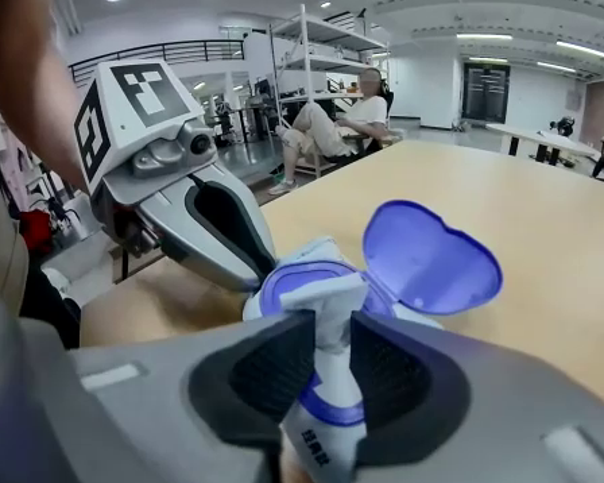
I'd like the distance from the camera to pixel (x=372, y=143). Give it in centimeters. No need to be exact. Its depth is about 170 cm.
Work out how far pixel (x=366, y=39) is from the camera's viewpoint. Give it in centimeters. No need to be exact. I'd say 197 cm.
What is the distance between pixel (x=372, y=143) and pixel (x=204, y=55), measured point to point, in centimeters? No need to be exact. Looks like 803 cm.
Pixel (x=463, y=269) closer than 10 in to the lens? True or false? True
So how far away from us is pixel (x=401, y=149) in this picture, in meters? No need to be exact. 0.59 m.
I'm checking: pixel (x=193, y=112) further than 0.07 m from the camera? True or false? True
